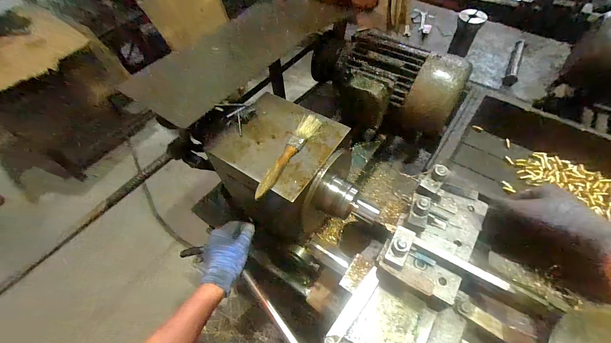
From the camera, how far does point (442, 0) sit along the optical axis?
976 mm

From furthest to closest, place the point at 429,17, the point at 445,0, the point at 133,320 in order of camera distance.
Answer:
the point at 133,320, the point at 445,0, the point at 429,17

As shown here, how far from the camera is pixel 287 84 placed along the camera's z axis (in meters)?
2.028

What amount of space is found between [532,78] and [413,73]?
393 millimetres

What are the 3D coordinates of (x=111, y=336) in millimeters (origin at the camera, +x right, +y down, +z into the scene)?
(-905, 770, 1263)

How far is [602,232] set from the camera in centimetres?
30.3

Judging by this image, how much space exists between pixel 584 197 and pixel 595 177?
0.238 ft

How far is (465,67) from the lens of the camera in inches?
21.25

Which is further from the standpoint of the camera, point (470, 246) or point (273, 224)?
point (273, 224)

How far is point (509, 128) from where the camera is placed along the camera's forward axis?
77.4 cm

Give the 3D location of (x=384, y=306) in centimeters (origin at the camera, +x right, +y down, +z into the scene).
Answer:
(11.6, 19.7, 39.6)

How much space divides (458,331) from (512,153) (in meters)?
0.503

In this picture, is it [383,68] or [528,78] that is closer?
[383,68]

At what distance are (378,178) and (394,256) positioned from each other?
374 millimetres

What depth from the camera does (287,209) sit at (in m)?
0.557

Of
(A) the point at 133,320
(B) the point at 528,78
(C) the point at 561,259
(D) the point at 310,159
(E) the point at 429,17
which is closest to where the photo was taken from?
(D) the point at 310,159

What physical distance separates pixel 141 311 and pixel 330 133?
60.62 inches

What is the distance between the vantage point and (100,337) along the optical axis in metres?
1.220

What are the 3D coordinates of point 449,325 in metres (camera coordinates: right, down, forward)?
(0.210, 0.225, 0.394)

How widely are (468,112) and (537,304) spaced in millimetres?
413

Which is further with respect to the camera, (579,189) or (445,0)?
(445,0)

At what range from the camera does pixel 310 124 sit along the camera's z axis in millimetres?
414

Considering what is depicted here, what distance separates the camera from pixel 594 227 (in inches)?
12.14
